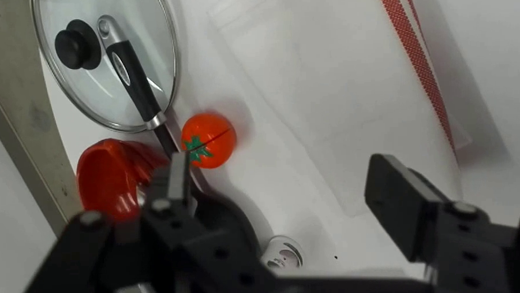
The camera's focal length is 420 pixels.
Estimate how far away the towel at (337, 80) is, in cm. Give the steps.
True size ≈ 13.5 cm
Endpoints: (270, 106), (426, 48)
Apparent size = √((426 - 270)² + (106 - 48)²) = 166 px
Distance = focal length · true size / apparent size = 420 · 13.5 / 166 = 34.2 cm
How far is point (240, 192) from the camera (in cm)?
48.4
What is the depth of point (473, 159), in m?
0.32
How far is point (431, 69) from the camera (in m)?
0.30
